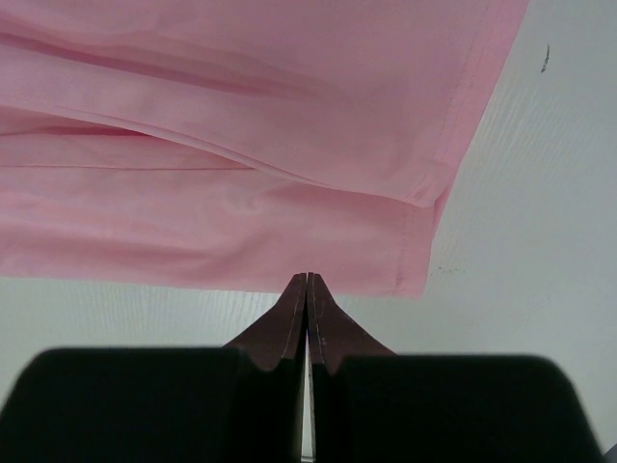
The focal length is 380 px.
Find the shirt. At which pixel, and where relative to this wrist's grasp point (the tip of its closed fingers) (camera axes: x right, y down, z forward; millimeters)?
(242, 116), offset (-35, -83, 54)

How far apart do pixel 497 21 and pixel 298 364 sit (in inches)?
8.24

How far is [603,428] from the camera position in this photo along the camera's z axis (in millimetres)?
406

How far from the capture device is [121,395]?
0.105ft

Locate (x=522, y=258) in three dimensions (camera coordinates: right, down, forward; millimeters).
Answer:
(158, 16, 278)

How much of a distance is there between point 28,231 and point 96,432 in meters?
0.267

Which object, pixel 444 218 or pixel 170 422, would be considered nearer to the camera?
pixel 170 422

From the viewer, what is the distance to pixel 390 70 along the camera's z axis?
0.666 feet

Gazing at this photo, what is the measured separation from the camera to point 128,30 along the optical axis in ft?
0.615

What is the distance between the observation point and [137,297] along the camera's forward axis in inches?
11.20

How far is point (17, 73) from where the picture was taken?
189mm

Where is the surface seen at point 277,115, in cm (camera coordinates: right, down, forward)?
(-1.8, -6.6, 20.5)

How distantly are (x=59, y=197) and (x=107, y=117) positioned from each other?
6.5 centimetres

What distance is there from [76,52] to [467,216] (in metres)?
0.249

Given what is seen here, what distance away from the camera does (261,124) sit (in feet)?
0.676

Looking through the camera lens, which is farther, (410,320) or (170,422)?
(410,320)

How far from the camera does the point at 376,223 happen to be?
0.816 ft

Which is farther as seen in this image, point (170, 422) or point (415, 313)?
point (415, 313)
